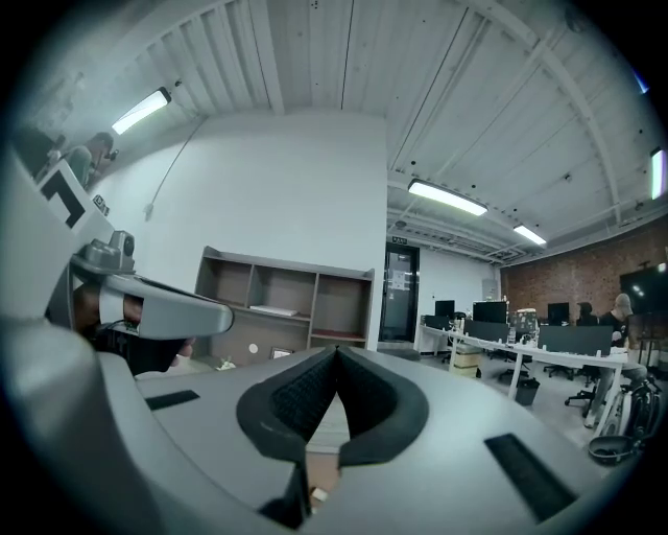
The grey open-shelved hutch at (281, 288) appears at a camera distance of 81.1 centimeters.
Straight-line distance, the grey open-shelved hutch at (281, 288) to point (408, 143): 201.2 centimeters.
From the lens, point (259, 172) is about 92.9 centimeters away.
Looking through the camera, point (291, 270) is about 72.7 centimeters away.
The nearer to the camera, of point (332, 253) and point (405, 302), is point (332, 253).
